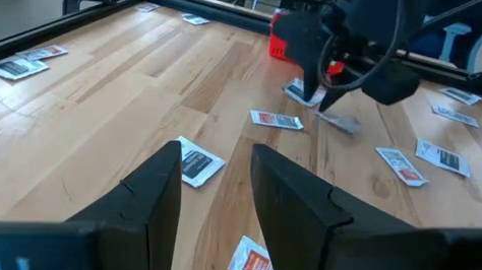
Suppose one were moved onto the camera's line of sight to the other, both keeping their distances. Which of the red-printed packet @ (249, 267) or the thin white packet @ (392, 155) would do the blocking?
Answer: the red-printed packet
If the red-printed packet @ (249, 267) were picked up and set down right beside the thin white packet @ (392, 155), would it have moved mostly away from the camera or toward the camera?
Answer: away from the camera
Suppose a hand presses on the camera-view right side of the thin white packet @ (392, 155) and shoves it sideways; will the thin white packet @ (392, 155) go toward the gripper or away from the gripper?
Answer: toward the gripper
